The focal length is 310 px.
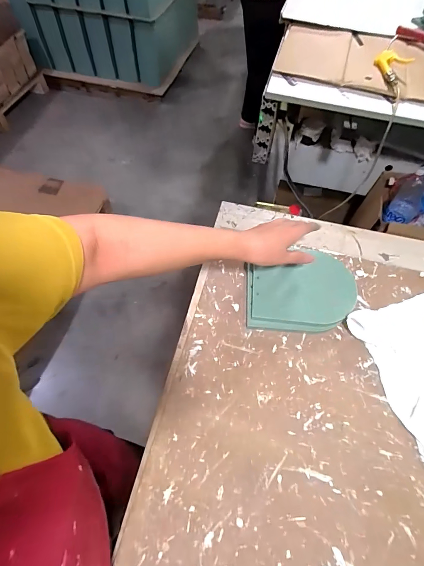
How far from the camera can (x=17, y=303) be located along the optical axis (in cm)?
23.2

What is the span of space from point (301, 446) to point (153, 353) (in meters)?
1.047

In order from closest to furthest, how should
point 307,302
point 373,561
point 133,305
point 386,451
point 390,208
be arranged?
point 373,561 → point 386,451 → point 307,302 → point 390,208 → point 133,305

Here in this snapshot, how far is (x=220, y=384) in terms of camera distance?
458 mm

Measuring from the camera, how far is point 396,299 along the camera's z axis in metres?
0.546

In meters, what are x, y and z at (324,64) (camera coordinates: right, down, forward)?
(0.447, -0.863, 1.247)

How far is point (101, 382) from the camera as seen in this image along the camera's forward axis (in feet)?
4.450

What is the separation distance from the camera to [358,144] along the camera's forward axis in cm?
134.5

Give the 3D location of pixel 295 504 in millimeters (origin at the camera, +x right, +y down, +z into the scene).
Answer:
(103, 275, 385)

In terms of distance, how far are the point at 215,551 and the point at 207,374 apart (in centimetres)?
20.6

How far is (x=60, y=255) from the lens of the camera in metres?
0.266

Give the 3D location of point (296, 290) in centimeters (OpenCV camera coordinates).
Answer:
(14.3, 1.2, 52.6)

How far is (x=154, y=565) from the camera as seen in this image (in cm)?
34.9

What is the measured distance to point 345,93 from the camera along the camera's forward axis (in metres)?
0.977

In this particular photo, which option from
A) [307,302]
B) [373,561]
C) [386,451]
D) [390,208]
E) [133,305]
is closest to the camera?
[373,561]

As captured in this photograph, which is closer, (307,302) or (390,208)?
(307,302)

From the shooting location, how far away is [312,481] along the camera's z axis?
0.399 meters

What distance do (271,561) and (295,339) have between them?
279 millimetres

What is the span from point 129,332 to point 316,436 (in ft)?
3.829

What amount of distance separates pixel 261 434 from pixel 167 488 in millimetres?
138

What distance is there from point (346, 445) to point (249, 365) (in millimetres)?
166

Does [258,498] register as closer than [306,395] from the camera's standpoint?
Yes

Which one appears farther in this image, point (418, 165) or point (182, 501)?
point (418, 165)
